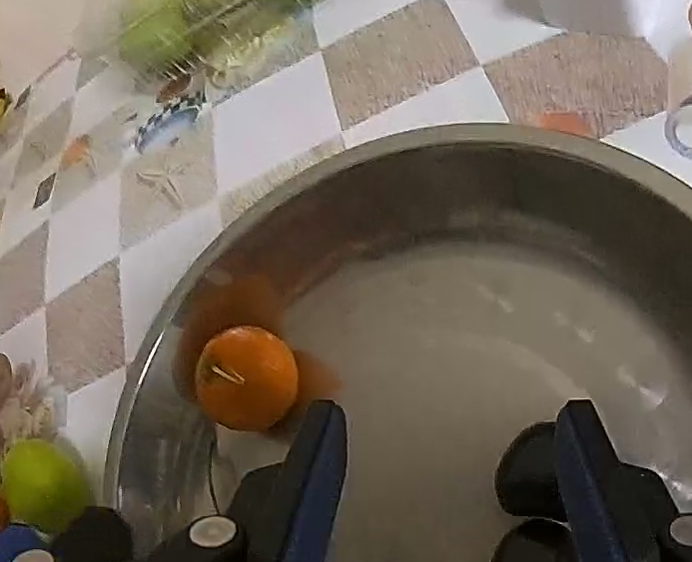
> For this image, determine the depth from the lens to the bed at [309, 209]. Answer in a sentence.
I don't see a bed.
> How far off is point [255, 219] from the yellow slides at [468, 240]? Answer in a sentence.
I'd need a view that shows the yellow slides, and this one doesn't.
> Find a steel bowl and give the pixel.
[479, 144]
